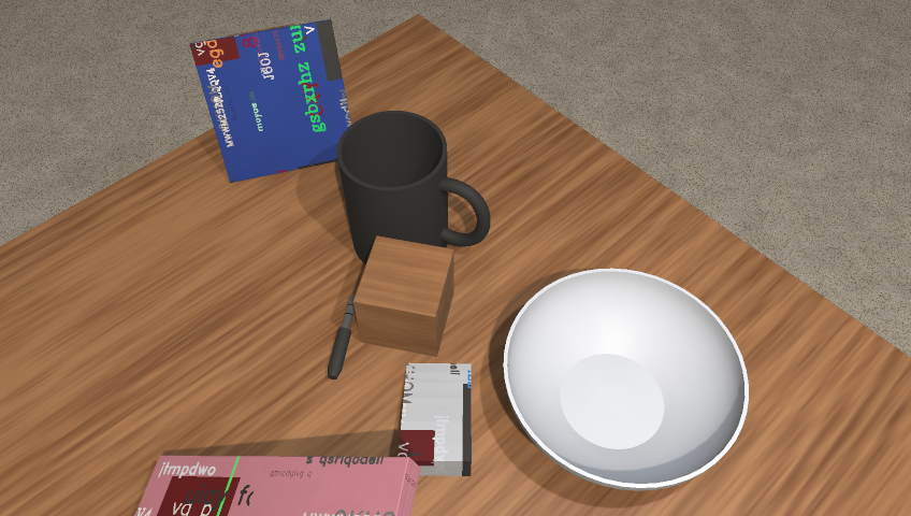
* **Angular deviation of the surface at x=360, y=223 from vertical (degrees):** 0
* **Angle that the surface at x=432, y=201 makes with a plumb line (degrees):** 0
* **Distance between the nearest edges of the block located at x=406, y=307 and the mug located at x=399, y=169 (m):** 0.005
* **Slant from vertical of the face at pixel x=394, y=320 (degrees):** 0
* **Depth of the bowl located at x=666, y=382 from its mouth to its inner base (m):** 0.046
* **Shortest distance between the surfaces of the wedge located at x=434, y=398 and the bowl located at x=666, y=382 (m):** 0.033
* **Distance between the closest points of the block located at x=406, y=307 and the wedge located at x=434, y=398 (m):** 0.005
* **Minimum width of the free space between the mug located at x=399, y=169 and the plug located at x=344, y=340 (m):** 0.029
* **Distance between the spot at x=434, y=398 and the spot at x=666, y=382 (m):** 0.159
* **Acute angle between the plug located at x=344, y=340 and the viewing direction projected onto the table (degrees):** 8
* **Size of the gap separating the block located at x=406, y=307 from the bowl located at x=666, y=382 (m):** 0.048
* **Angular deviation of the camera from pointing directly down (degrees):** 36
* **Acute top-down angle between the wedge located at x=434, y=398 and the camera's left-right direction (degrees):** 89
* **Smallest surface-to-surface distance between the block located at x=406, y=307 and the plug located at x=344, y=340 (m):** 0.008
